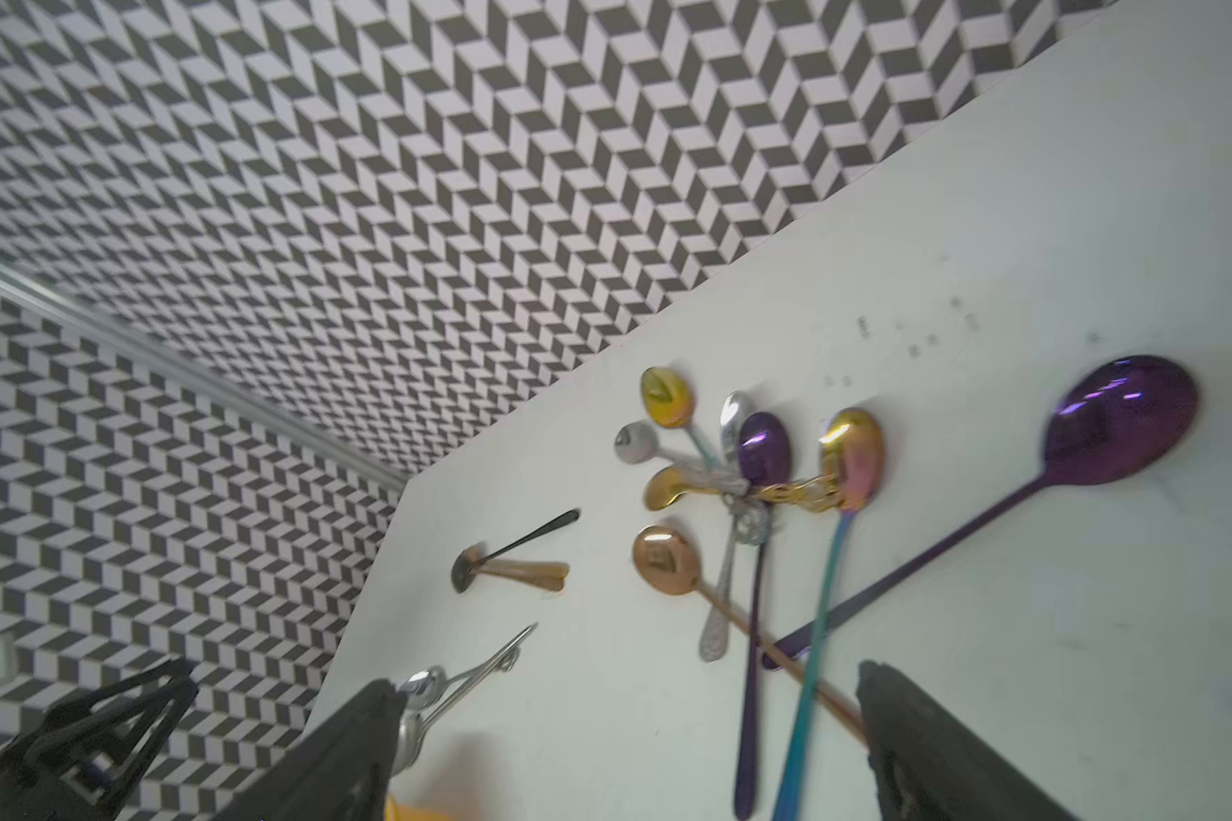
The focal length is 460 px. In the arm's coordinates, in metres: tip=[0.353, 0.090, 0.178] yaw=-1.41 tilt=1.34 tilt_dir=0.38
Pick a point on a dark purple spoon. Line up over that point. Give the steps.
Dark purple spoon: at (1123, 418)
Where the gripper would land: (900, 805)
Offset right in the image ≈ 0.135 m
Offset up in the image ≈ 0.103 m
Image right, in the arm's axes = (cos(yaw), sin(yaw)) = (cos(-1.41), sin(-1.41)) = (0.160, -0.987)
Image up, in the arm's axes = (-sin(yaw), cos(yaw)) = (0.987, 0.160)
Move = offset right * image right + offset up * image up = 0.135 * (0.160, -0.987) + 0.103 * (0.987, 0.160) = (0.123, -0.117) m
New position = tip + move = (0.353, 0.090) + (0.123, -0.117) = (0.476, -0.027) m
Length of the move = sqrt(0.123^2 + (-0.117)^2) = 0.170 m
Lined up before the move (within 0.02 m)? 0.170 >= 0.02, so no
